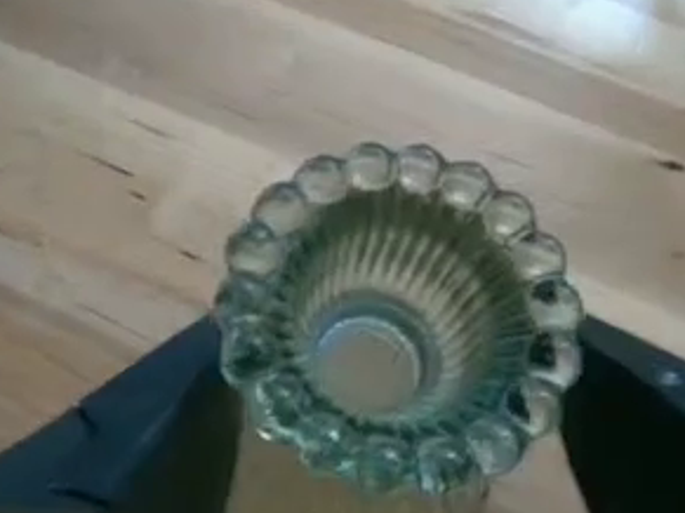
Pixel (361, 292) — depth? roughly 100 millimetres
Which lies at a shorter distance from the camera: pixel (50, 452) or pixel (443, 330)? pixel (50, 452)
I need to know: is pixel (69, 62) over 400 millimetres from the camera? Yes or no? no
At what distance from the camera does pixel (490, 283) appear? roughly 93 millimetres
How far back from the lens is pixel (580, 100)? roughly 201 millimetres
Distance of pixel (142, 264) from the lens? roughly 173 millimetres
